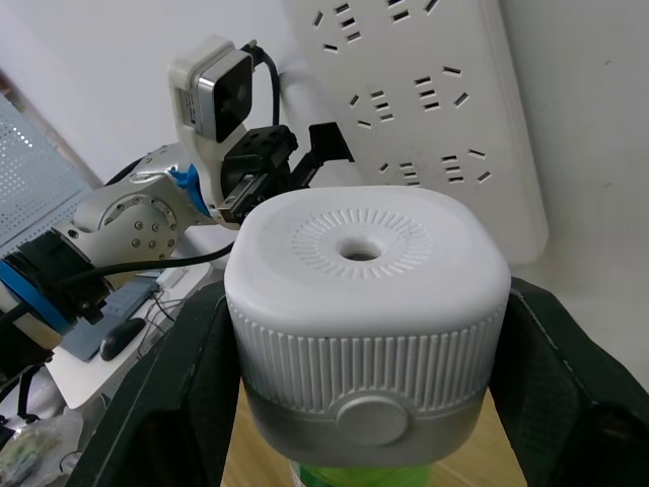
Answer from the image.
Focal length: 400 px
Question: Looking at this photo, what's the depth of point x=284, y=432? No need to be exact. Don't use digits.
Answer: Eight centimetres

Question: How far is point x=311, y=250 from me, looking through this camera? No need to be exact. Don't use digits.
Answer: Eight centimetres

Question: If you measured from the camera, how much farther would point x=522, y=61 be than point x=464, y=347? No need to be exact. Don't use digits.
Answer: Eleven centimetres

